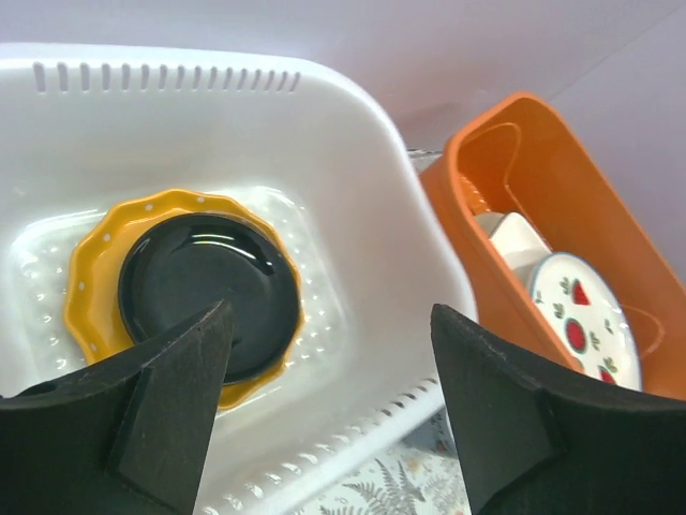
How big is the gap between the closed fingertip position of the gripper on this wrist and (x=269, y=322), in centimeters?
22.5

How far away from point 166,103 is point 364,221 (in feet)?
0.665

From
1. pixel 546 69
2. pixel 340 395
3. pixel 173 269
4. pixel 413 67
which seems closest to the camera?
pixel 173 269

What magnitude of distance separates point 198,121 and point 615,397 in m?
0.331

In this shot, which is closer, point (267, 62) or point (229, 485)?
point (229, 485)

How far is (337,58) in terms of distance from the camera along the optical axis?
352 millimetres

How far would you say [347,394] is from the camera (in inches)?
14.07

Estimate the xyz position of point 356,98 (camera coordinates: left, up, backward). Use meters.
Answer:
(-0.019, 0.140, -0.361)

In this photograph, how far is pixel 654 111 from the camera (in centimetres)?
53.8

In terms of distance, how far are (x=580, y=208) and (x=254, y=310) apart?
0.443 meters

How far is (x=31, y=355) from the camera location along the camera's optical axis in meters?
0.301

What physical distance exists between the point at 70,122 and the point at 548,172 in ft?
1.737

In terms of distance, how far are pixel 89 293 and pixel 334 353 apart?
0.752ft

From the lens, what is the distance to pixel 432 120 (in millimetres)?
560

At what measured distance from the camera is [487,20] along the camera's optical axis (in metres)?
0.379

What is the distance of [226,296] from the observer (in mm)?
356

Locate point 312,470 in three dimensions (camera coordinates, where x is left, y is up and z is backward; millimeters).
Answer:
(12, -115, -231)

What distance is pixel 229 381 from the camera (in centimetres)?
32.6

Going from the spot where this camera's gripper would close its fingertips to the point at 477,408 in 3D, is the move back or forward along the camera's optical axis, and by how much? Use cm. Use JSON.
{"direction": "back", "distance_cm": 4.8}

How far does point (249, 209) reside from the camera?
435 mm

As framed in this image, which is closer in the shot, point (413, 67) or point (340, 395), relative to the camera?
point (340, 395)

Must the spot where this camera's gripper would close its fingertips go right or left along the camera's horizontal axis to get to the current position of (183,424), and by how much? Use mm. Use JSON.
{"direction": "left", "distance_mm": 36}

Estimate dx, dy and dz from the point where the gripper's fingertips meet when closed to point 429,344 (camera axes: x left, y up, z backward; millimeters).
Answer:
(-79, -51, -196)

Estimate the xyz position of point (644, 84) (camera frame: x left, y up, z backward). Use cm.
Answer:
(-40.3, 23.0, -54.0)

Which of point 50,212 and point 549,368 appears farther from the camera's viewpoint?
point 50,212

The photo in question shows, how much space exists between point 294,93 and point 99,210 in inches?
7.55

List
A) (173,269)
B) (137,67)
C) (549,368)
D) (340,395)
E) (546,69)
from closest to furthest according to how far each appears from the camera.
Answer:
1. (549,368)
2. (137,67)
3. (173,269)
4. (340,395)
5. (546,69)
